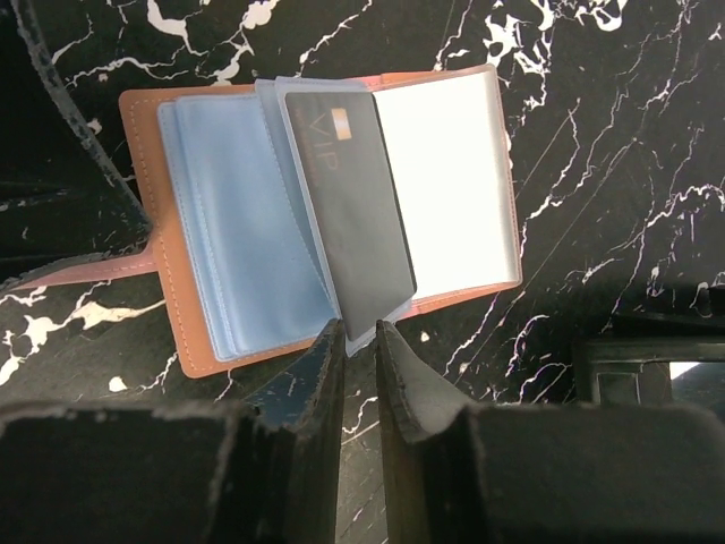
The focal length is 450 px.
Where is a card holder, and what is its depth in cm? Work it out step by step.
Position in the image: (263, 295)
Endpoints: (212, 96), (278, 347)
Span in pixels = √((278 − 212)² + (347 − 96)²) = 260 px
True span ≈ 9.6 cm
Distance from the camera = focal length × true span ÷ span in pixels = 450 × 9.6 ÷ 260 = 16.6 cm
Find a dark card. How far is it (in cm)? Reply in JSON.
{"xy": [338, 136], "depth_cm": 15.9}
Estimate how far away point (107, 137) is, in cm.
15.4
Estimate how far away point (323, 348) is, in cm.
11.7
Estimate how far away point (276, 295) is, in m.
0.170
